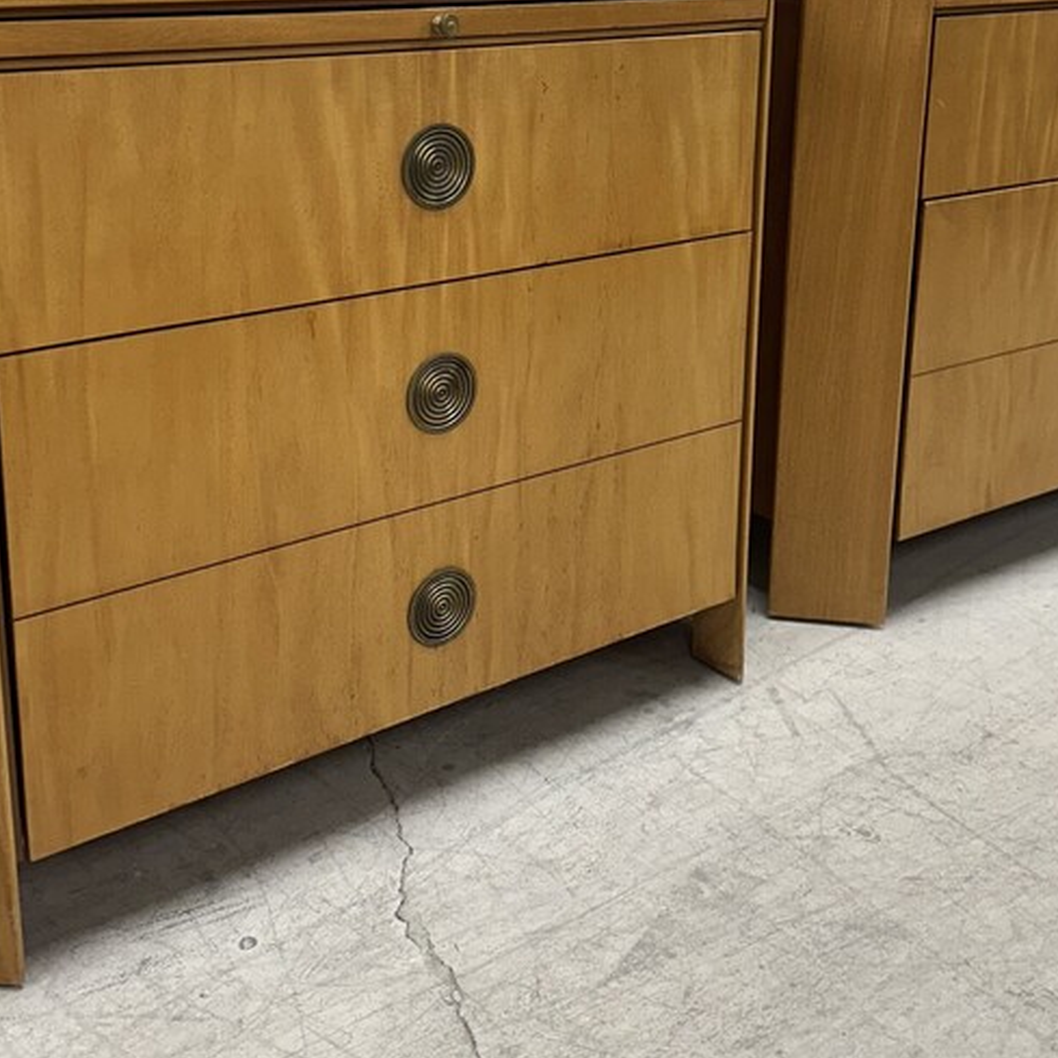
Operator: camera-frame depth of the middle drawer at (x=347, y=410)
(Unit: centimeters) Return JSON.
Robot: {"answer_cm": 169}
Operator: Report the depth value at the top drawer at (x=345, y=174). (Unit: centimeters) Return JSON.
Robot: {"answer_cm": 165}
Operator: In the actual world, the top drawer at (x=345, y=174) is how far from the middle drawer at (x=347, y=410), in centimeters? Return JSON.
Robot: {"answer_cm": 17}
